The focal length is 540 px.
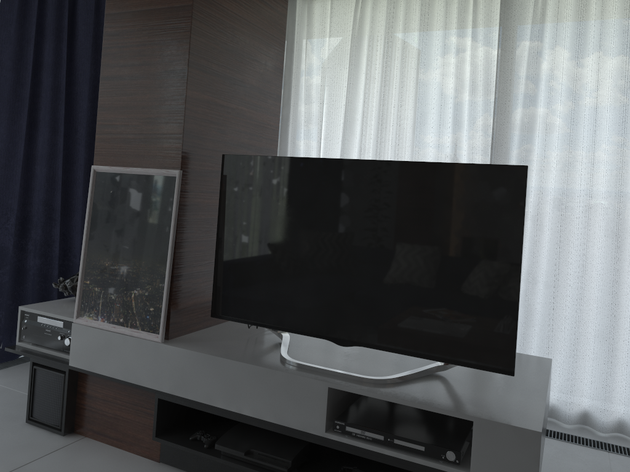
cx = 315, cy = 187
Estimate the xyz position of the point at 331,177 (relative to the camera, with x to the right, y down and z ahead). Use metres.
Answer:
(0.07, -0.04, 2.11)

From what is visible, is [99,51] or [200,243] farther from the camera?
[99,51]

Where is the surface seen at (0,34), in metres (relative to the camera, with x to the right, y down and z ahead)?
(-1.87, -0.91, 3.23)

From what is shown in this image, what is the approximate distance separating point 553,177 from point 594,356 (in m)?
0.98

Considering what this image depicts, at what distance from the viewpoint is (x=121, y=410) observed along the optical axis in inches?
91.6

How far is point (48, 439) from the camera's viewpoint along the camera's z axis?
2361 millimetres

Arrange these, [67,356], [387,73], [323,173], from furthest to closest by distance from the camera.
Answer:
[387,73] > [67,356] > [323,173]

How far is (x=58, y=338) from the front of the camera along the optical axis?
250 cm

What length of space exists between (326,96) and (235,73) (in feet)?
3.85

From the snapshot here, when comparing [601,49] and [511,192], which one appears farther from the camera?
[601,49]

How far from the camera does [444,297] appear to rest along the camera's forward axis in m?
1.91

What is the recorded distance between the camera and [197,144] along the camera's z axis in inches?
91.8

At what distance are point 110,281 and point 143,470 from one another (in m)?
0.77

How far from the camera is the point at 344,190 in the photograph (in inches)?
82.2

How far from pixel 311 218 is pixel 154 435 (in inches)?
42.4

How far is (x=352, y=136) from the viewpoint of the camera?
11.6 feet

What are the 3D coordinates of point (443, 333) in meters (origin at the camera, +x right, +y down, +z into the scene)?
(0.45, 0.51, 1.90)

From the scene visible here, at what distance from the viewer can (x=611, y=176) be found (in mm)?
2884

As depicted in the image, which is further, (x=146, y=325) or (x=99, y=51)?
(x=99, y=51)

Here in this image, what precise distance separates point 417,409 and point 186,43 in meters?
1.70

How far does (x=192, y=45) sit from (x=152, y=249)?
2.84 feet

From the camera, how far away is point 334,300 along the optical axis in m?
2.09

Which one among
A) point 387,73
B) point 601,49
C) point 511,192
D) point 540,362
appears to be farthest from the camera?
point 387,73
